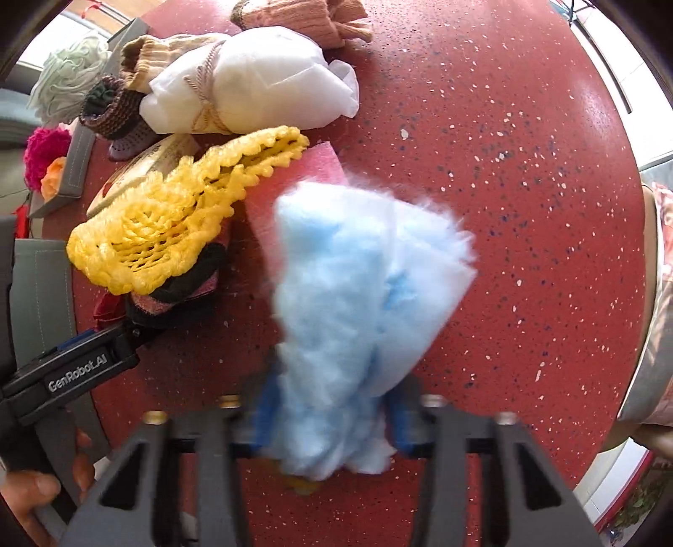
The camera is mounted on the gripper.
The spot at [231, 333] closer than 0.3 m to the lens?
Yes
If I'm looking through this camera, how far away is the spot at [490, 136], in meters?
Its depth is about 0.105 m.
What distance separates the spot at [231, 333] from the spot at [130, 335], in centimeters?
I get 6.3 cm.
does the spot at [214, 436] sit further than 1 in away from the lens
Yes
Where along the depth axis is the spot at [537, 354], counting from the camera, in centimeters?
The spot at [537, 354] sits about 10.8 cm away.
